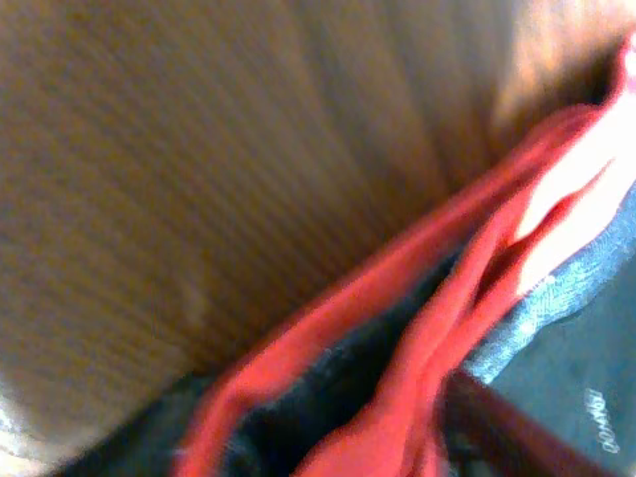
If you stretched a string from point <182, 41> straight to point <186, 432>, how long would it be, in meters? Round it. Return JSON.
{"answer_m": 0.07}

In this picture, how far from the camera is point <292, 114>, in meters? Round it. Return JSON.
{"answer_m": 0.08}

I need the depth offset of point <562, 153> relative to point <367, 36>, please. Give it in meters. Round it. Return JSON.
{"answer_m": 0.04}

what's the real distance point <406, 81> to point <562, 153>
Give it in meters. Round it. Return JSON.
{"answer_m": 0.06}

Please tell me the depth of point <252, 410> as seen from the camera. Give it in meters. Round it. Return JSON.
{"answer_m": 0.10}

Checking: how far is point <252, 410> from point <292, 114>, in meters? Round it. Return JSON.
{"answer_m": 0.07}

